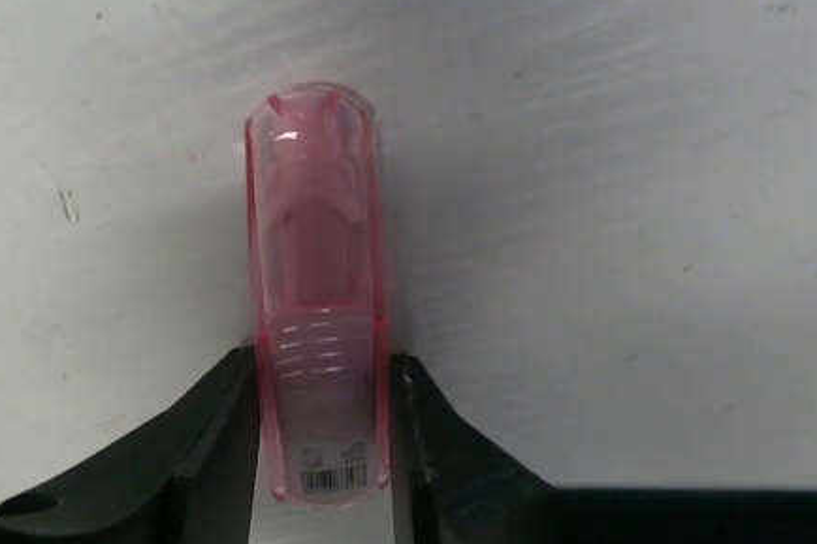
### Estimate the pink highlighter at (311, 138)'s real width, not how big it looks in the image.
(A) 47 mm (B) 23 mm (C) 97 mm (D) 11 mm
B

